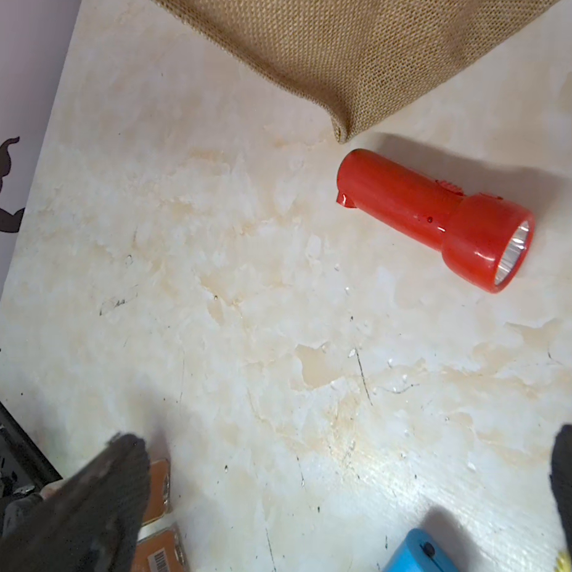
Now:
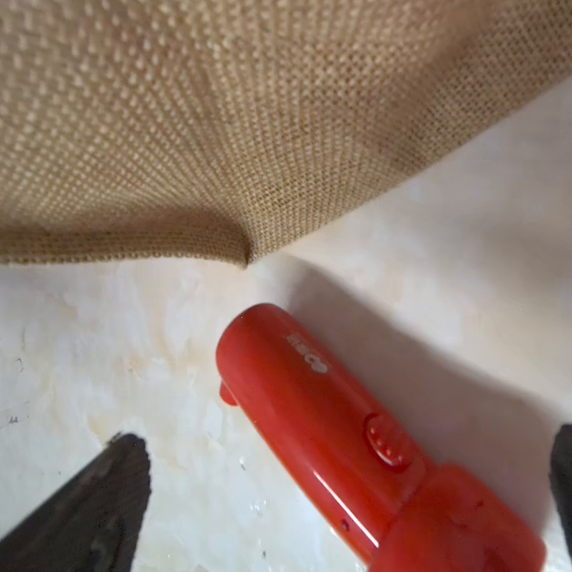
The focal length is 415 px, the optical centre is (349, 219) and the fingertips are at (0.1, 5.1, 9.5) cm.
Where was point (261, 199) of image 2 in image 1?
[370, 81]
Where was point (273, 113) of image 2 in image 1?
[404, 8]
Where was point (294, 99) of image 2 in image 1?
out of view
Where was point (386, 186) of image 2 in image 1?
[444, 75]
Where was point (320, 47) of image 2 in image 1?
out of view
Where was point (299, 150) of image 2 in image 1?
[406, 37]
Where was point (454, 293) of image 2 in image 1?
[481, 131]
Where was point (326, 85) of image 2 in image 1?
out of view
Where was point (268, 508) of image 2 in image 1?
[354, 288]
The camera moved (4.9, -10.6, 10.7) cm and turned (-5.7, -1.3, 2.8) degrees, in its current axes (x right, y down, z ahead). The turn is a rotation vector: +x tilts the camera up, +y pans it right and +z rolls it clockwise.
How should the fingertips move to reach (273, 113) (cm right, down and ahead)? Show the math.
In image 1: (404, 8)
Lens distortion: small, but non-square pixels can throw off triangulation
Depth ~ 10.2 cm
Right of the camera ~ -1.9 cm
Down from the camera ~ -2.4 cm
Offset = (right, down, depth) - fingertips = (-1.9, -2.4, 10.2) - (0.1, 5.1, 9.5) = (-2.0, -7.5, 0.7) cm
Would the fingertips close on that exact spot? no
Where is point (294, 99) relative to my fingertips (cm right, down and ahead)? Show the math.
In image 1: out of view, so can't triangulate
Depth ~ 9.7 cm
Right of the camera ~ -1.3 cm
Down from the camera ~ -2.6 cm
Offset = (right, down, depth) - fingertips = (-1.3, -2.6, 9.7) - (0.1, 5.1, 9.5) = (-1.4, -7.7, 0.2) cm
Would the fingertips close on that exact spot? no
